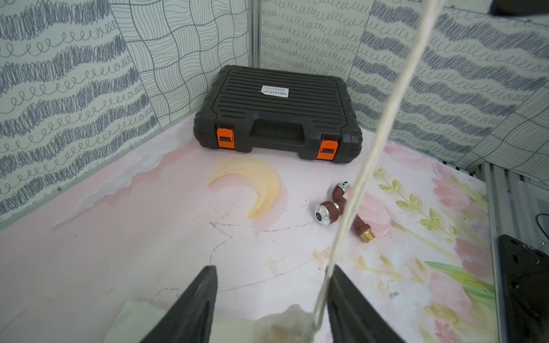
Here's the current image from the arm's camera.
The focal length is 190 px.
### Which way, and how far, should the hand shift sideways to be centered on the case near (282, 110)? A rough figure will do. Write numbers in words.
Right three centimetres.

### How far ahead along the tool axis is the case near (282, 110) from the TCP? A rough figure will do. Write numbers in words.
Thirty-nine centimetres.

